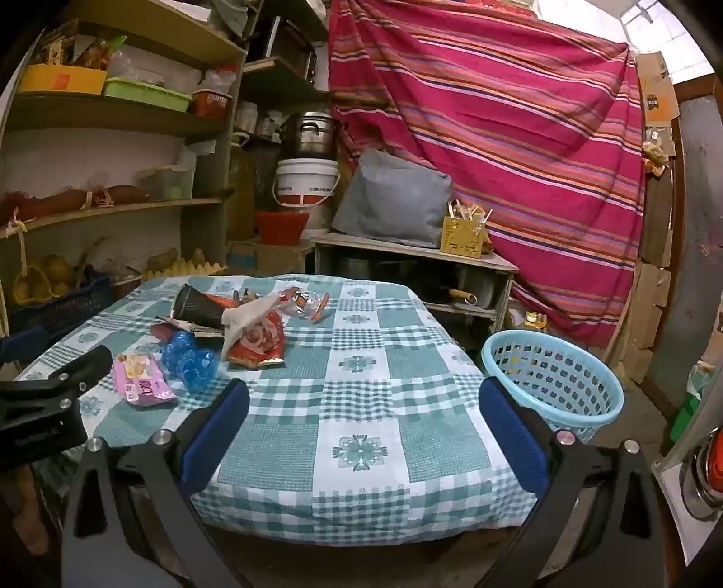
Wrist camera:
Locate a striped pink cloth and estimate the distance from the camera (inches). (497,135), 42.1 inches
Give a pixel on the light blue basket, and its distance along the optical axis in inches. (553,382), 16.6 inches
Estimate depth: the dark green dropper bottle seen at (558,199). I can't see the dark green dropper bottle here.
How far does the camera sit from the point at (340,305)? ~22.7 inches
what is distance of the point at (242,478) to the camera ~6.9 inches
